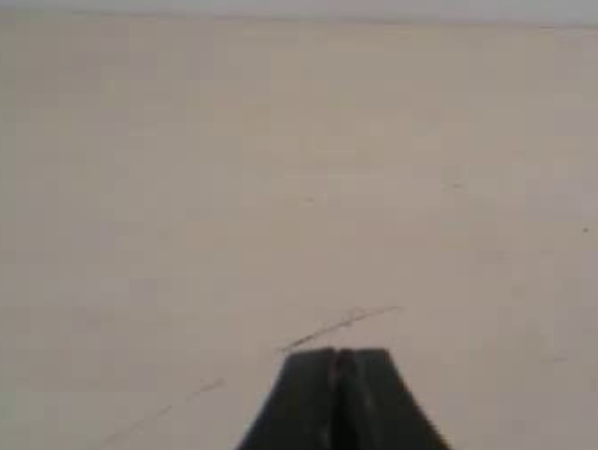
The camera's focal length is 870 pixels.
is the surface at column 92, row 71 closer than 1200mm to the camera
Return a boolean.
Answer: True
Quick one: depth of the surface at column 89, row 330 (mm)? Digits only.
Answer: 390
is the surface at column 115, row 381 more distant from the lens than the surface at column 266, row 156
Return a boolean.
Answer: False
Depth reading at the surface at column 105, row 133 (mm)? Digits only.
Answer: 528
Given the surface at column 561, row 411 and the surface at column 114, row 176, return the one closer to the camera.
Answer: surface at column 561, row 411
